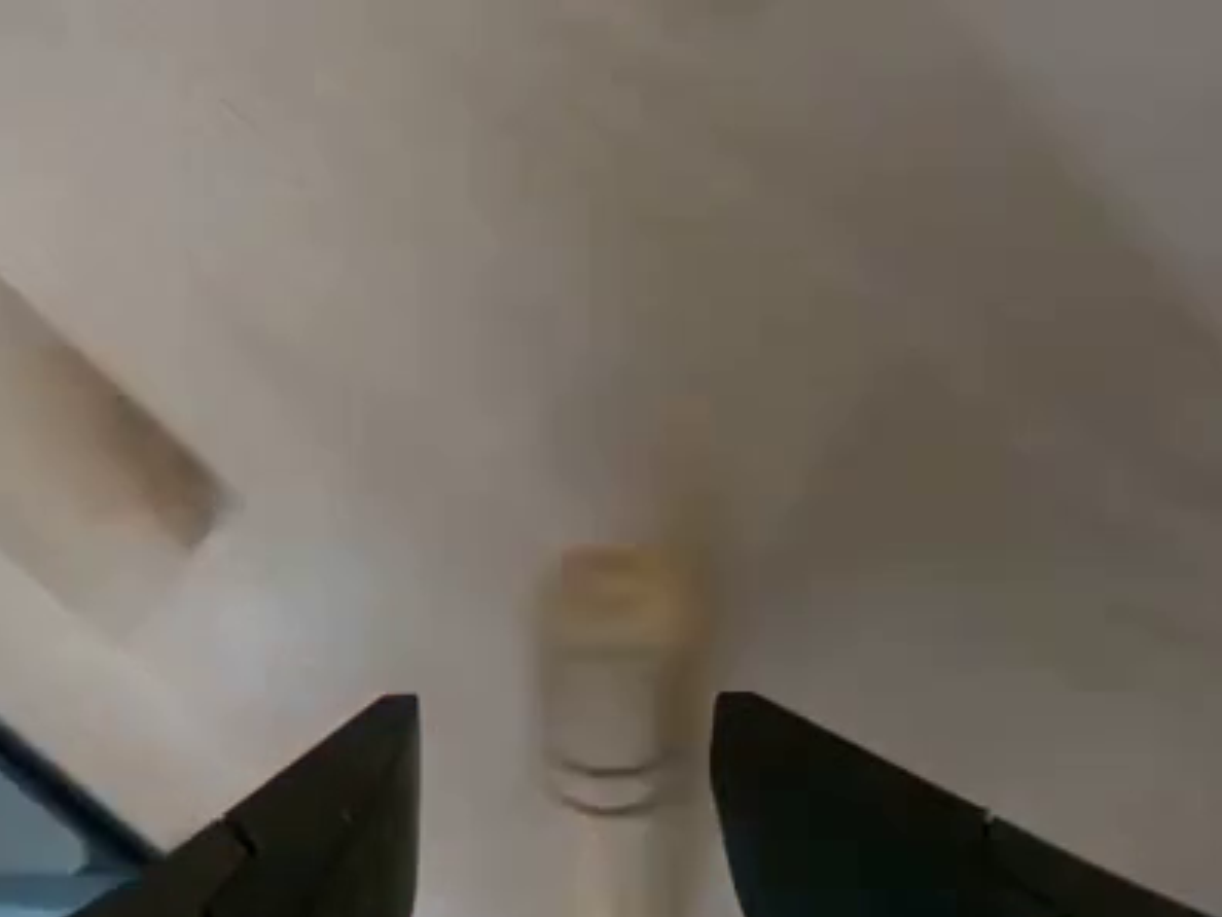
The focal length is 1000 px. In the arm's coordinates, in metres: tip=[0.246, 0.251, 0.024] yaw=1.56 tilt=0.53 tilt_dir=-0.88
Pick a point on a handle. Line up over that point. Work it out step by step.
Handle: pixel (609, 742)
Going straight down, the gripper lands at: (623, 613)
Gap right in the image ≈ 0.001 m
Gap up in the image ≈ -0.022 m
Image right, in the arm's axes = (cos(yaw), sin(yaw)) = (cos(1.56), sin(1.56)) = (0.011, 1.000)
Image up, in the arm's axes = (-sin(yaw), cos(yaw)) = (-1.000, 0.011)
Move = gap right × image right + gap up × image up = 0.001 × (0.011, 1.000) + (-0.022) × (-1.000, 0.011) = (0.022, 0.001) m
New position = tip + move = (0.246, 0.251) + (0.022, 0.001) = (0.268, 0.252) m
Distance to move = √(0.022² + 0.001²) = 0.022 m
Lined up before moving (within 0.02 m)? 0.022 ≥ 0.02, so no
